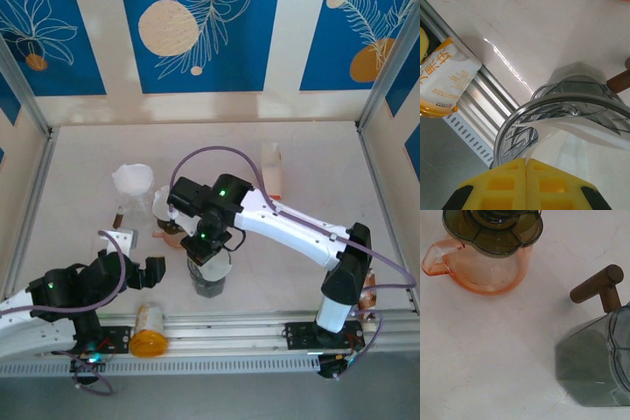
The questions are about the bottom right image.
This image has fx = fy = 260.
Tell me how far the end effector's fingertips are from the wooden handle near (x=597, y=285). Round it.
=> Close to 19 cm.
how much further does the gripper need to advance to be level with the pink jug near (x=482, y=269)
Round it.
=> Estimated 22 cm.
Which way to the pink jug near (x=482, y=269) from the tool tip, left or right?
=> left
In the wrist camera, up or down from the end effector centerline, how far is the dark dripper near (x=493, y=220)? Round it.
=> 3 cm up relative to the gripper axis.
